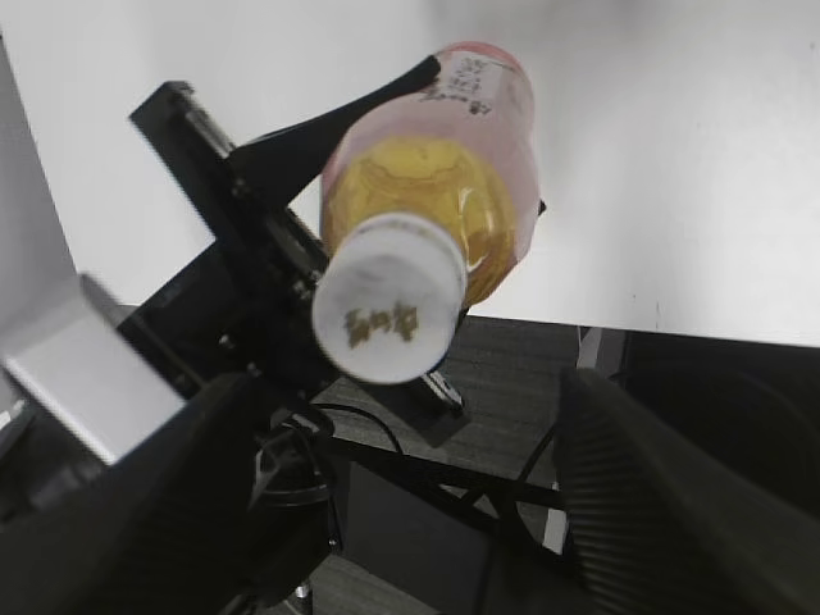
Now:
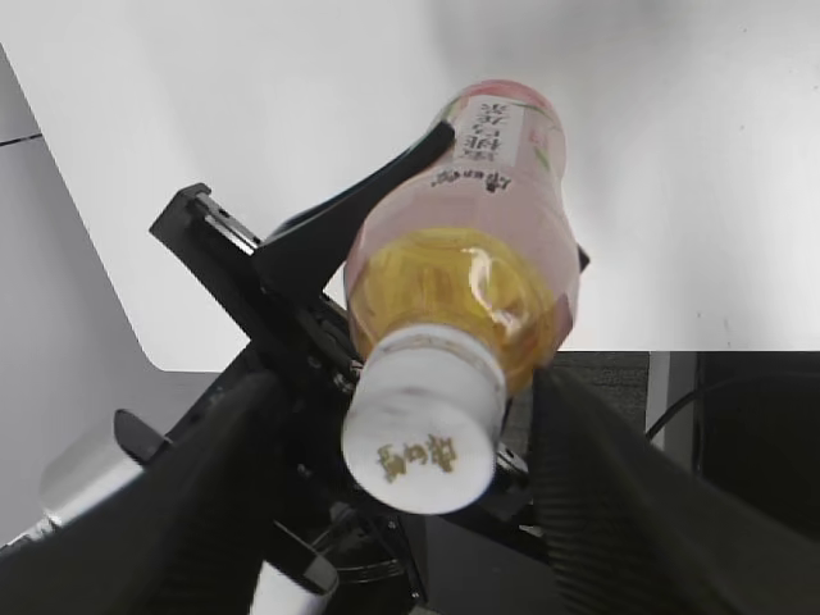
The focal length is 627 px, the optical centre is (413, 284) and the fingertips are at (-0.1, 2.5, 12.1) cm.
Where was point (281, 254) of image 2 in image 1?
[258, 156]
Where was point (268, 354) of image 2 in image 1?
[231, 255]
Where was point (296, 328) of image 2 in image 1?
[261, 234]
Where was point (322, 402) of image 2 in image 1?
[279, 307]
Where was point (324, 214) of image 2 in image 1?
[307, 123]
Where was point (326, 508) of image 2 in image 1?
[268, 413]
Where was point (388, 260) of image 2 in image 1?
[373, 160]
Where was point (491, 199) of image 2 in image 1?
[473, 119]
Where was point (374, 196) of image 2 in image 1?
[362, 109]
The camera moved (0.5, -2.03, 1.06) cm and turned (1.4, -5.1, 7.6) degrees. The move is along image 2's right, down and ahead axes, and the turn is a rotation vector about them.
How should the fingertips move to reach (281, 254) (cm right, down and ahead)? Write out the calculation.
Same point in image 1: (258, 156)
Lens distortion: small
With the camera's turn undone = (258, 156) rotated by (-1.4, 5.1, -7.6) degrees = (302, 192)
Parallax in y = 192 - 254 = -62 px
Pixels from centre = 192 - 284 = -92 px
Depth = (focal length * move down - pixels from centre * move ahead) / parallax = (627 * (-2.03) - (-92) * 1.06) / (-62) = (-1272.81 - (-97.52)) / (-62) = -1175.29 / (-62) = 19.0 cm
Right of the camera = (x - centre x) * depth / focal length = (281 - 413) * 19.0 / 627 = -4.0 cm
Down from the camera = (y - centre y) * depth / focal length = (254 - 284) * 19.0 / 627 = -0.9 cm
From the fingertips = (right, down, depth) - fingertips = (-4.0, -0.9, 19.0) - (-0.1, 2.5, 12.1) = (-3.9, -3.4, 6.9) cm
Would the fingertips close on that exact spot? no
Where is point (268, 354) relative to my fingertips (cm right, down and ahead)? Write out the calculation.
Same point in image 1: (231, 255)
Lens distortion: small
With the camera's turn undone = (231, 255) rotated by (-1.4, 5.1, -7.6) degrees = (289, 291)
Parallax in y = 291 - 354 = -63 px
Pixels from centre = 291 - 284 = 7 px
Depth = (focal length * move down - pixels from centre * move ahead) / parallax = (627 * (-2.03) - 7 * 1.06) / (-63) = (-1272.81 - 7.42) / (-63) = -1280.23 / (-63) = 20.3 cm
Right of the camera = (x - centre x) * depth / focal length = (268 - 413) * 20.3 / 627 = -4.7 cm
Down from the camera = (y - centre y) * depth / focal length = (354 - 284) * 20.3 / 627 = 2.3 cm
From the fingertips = (right, down, depth) - fingertips = (-4.7, 2.3, 20.3) - (-0.1, 2.5, 12.1) = (-4.6, -0.2, 8.2) cm
Would the fingertips close on that exact spot? no
